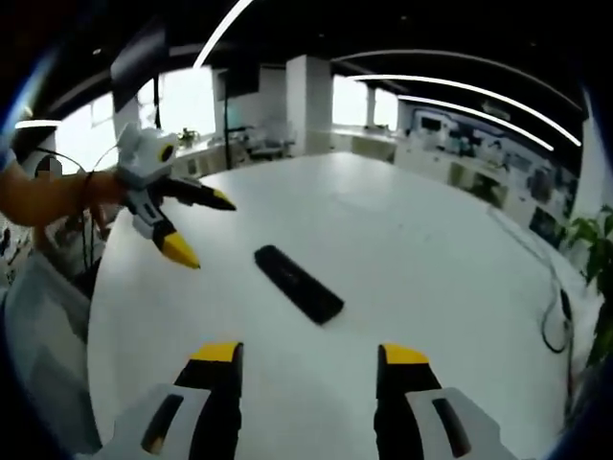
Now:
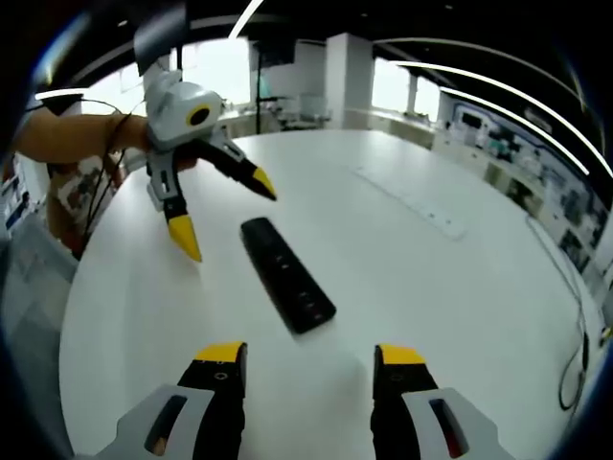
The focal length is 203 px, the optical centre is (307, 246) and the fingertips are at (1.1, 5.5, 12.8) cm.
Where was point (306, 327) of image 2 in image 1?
[323, 318]
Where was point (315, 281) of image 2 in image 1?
[321, 285]
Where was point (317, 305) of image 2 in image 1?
[327, 300]
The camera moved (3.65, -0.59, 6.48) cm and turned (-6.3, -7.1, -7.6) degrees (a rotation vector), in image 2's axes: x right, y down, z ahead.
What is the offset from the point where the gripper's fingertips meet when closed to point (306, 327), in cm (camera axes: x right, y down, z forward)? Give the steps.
Match in image 1: (323, 318)
Lens distortion: small
Corrected for the turn = (323, 318) rotated by (6.3, 7.1, 7.6) degrees = (340, 298)
Shift in x = 340 - 306 = 34 px
Pixels from centre = 340 - 307 = 33 px
Depth = (focal length * move right - pixels from centre * move ahead) / shift = (203 * 3.65 - 33 * 6.48) / 34 = (740.95 - 213.84) / 34 = 527.11 / 34 = 15.5 cm
Right of the camera ~ -0.1 cm
Down from the camera ~ 6.6 cm
From the fingertips = (right, down, depth) - fingertips = (-0.1, 6.6, 15.5) - (1.1, 5.5, 12.8) = (-1.2, 1.1, 2.7) cm
Would closing now pinch that exact spot? no
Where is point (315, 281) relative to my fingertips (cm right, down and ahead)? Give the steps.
Match in image 1: (321, 285)
Lens distortion: small
Corrected for the turn = (321, 285) rotated by (6.3, 7.1, 7.6) degrees = (342, 266)
Shift in x = 342 - 315 = 27 px
Pixels from centre = 342 - 307 = 35 px
Depth = (focal length * move right - pixels from centre * move ahead) / shift = (203 * 3.65 - 35 * 6.48) / 27 = (740.95 - 226.8) / 27 = 514.15 / 27 = 19.0 cm
Right of the camera = (x - centre x) * depth / focal length = (315 - 307) * 19.0 / 203 = 0.7 cm
Down from the camera = (y - centre y) * depth / focal length = (281 - 246) * 19.0 / 203 = 3.3 cm
From the fingertips = (right, down, depth) - fingertips = (0.7, 3.3, 19.0) - (1.1, 5.5, 12.8) = (-0.4, -2.2, 6.2) cm
Would closing now pinch that exact spot? no
